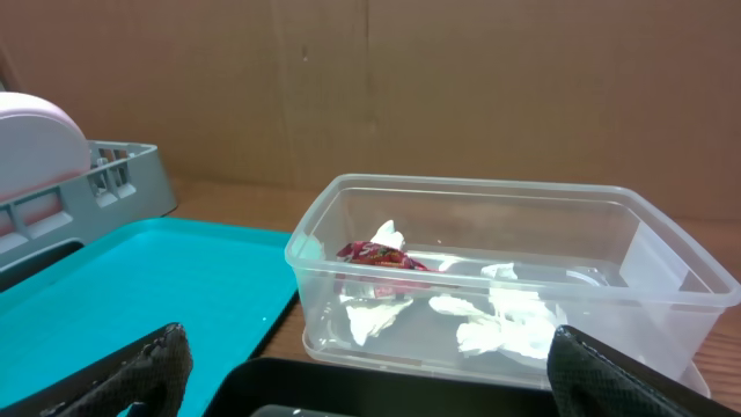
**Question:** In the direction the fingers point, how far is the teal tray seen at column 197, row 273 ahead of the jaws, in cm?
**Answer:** About 30.0 cm

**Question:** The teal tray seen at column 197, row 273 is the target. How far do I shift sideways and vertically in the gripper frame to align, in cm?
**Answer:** 20.5 cm left, then 18.7 cm down

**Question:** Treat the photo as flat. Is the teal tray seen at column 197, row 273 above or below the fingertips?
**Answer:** Above

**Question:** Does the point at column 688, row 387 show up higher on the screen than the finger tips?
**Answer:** No

